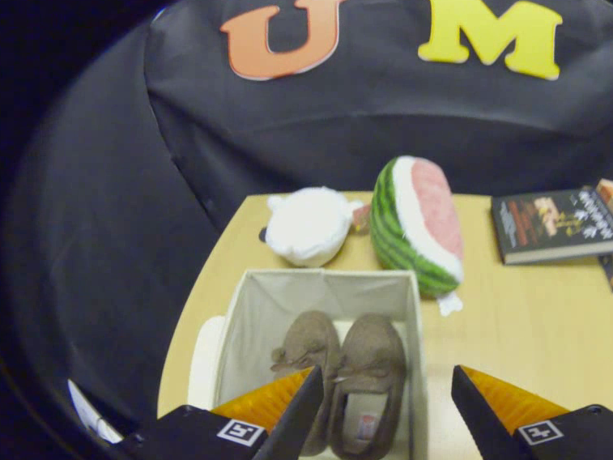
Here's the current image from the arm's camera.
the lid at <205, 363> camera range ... 39cm.
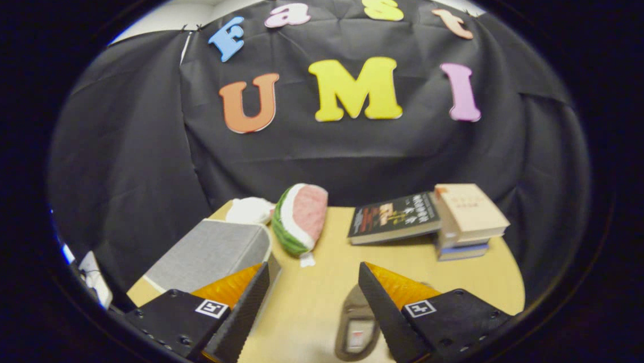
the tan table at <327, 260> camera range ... 45cm.
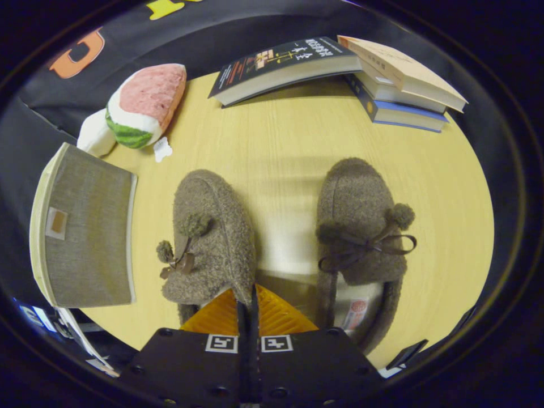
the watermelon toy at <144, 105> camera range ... 21cm.
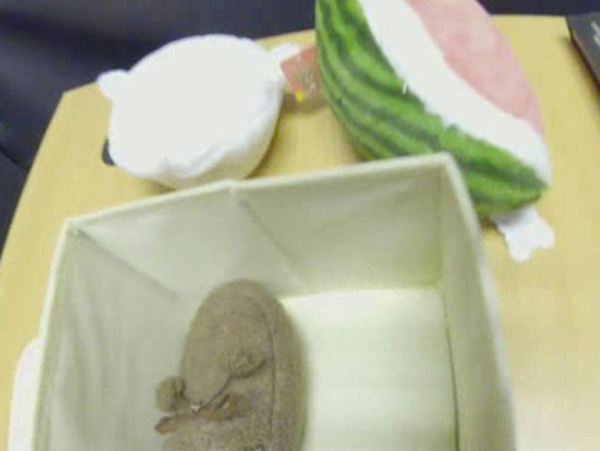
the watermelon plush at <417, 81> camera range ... 29cm.
